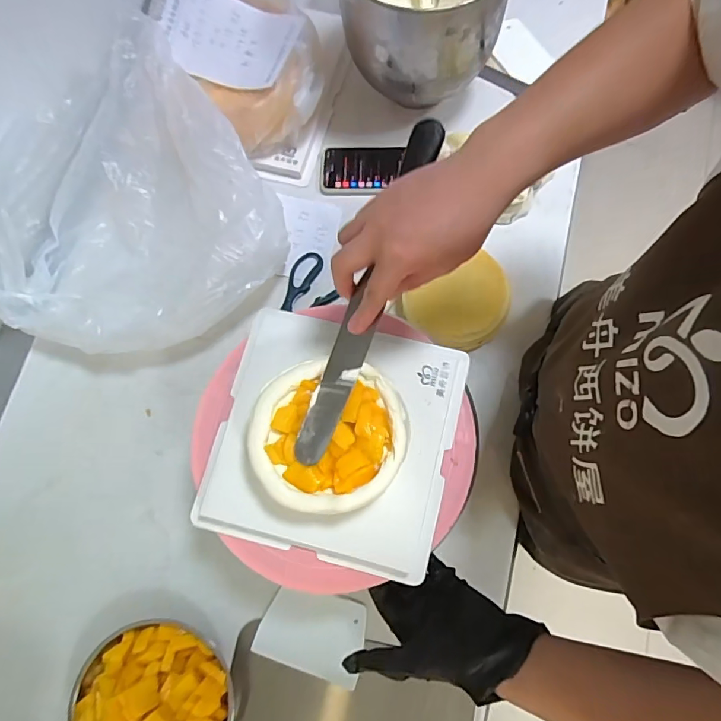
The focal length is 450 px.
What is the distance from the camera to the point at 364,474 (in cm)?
40.2

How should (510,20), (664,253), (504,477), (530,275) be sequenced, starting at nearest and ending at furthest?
(664,253) → (504,477) → (530,275) → (510,20)

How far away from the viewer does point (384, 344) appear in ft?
1.60

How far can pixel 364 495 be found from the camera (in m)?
0.40

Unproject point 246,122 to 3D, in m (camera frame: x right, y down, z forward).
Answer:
(-0.160, -0.336, 0.654)

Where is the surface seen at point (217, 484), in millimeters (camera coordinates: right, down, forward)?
(-143, 125, 462)

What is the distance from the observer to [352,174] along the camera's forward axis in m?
0.72

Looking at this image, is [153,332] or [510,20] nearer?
[153,332]

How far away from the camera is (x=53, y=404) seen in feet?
2.12

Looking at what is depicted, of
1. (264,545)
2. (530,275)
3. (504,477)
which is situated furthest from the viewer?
(530,275)

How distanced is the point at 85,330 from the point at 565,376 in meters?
0.58

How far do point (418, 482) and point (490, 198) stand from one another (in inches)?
10.56

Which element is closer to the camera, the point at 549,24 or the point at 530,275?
the point at 530,275

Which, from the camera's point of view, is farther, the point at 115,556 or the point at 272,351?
the point at 115,556

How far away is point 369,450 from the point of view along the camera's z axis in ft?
1.33

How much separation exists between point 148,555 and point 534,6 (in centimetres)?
102.2

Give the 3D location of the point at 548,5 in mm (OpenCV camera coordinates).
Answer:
(316, -595, 758)

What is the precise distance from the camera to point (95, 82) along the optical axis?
68.3cm

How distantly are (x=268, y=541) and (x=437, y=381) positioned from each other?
23.2cm

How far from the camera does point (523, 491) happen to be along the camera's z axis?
52.3 cm

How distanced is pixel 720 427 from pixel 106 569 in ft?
2.25

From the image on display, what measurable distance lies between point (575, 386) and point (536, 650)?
0.24 metres

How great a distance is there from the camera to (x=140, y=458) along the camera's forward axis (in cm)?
62.8
